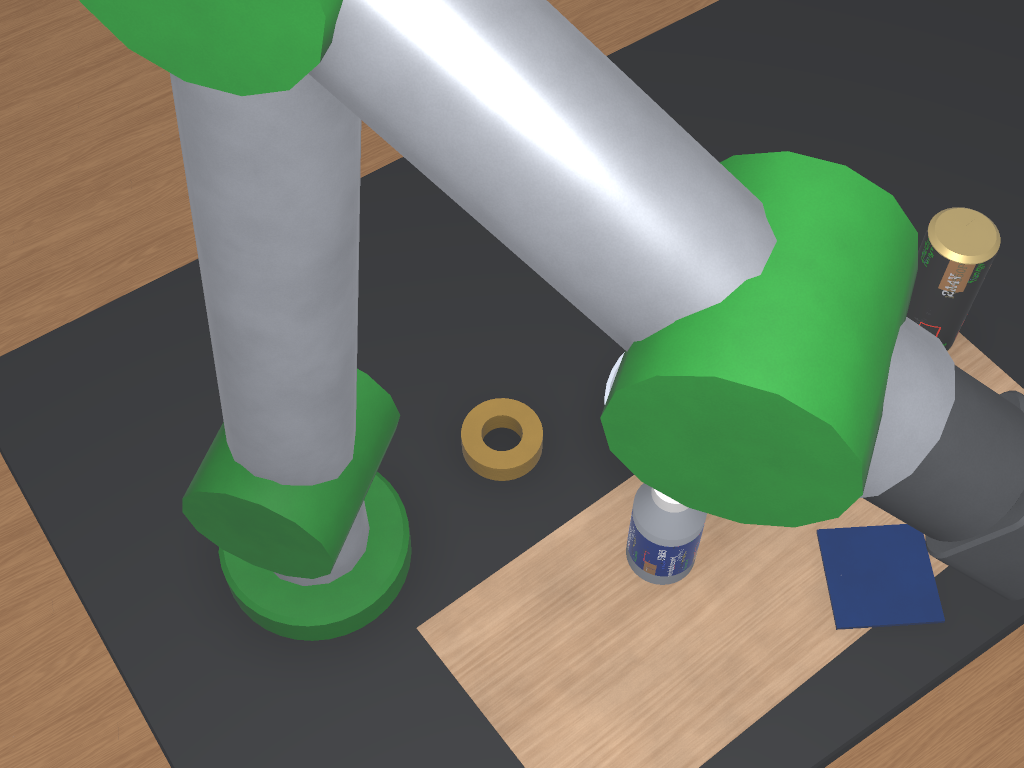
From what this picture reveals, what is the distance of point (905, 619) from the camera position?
1.007m

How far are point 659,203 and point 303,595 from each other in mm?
553

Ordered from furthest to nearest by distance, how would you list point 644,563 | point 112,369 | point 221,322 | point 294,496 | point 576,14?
point 576,14
point 112,369
point 644,563
point 294,496
point 221,322

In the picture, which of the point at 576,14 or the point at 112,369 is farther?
the point at 576,14

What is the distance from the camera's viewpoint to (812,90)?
128.9 cm

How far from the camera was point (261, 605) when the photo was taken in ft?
3.216

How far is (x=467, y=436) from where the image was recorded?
107.1cm

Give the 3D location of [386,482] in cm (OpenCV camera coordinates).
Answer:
(-9.3, 7.3, 103.4)

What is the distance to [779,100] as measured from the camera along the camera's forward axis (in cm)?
128.2

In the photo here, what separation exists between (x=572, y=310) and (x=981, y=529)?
1.929 feet

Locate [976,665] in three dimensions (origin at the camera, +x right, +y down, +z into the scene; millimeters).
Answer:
(645, 391, 1938)

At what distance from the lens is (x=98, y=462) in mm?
1081

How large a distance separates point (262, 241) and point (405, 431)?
18.63 inches

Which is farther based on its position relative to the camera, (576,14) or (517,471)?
(576,14)

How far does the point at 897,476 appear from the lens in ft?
1.878

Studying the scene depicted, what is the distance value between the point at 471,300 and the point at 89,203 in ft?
4.643

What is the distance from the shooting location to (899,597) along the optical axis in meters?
1.016
